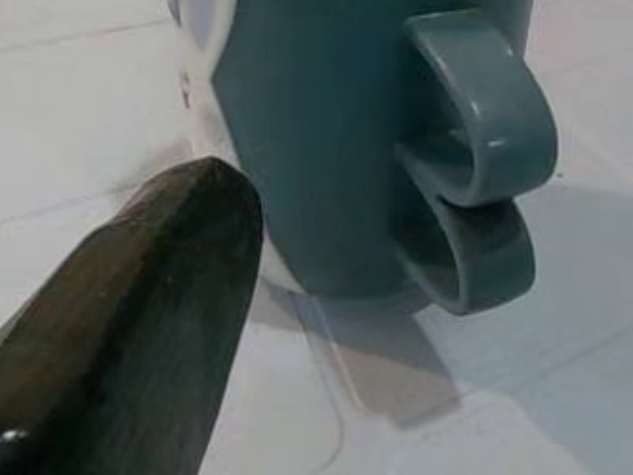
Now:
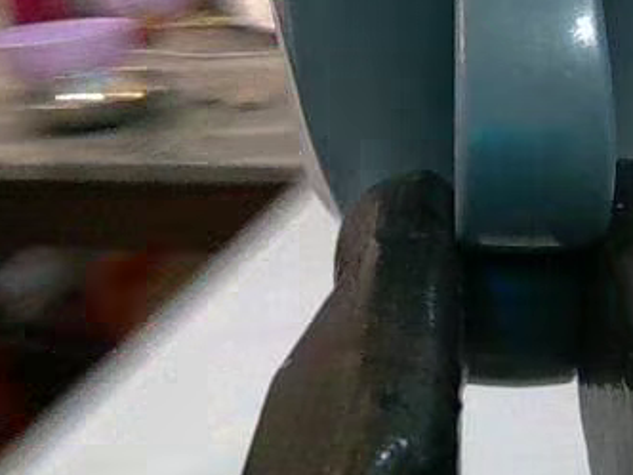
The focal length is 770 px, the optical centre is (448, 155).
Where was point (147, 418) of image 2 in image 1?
out of view
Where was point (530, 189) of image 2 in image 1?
moved
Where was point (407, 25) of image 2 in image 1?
moved
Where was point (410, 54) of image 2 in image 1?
moved
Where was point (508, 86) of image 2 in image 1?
moved
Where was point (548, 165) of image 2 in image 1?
moved
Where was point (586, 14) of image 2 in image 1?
moved
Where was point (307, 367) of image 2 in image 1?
on the gripper
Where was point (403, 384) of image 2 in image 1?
on the gripper
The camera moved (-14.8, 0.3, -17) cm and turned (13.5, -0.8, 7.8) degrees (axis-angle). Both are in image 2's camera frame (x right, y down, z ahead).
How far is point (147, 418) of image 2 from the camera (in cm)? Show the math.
Match in image 1: out of view, so can't triangulate
Depth by eye ~ 30.5 cm
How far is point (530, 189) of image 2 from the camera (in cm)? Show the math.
Match in image 1: it moved, so can't triangulate
Depth by eye ~ 7.4 cm
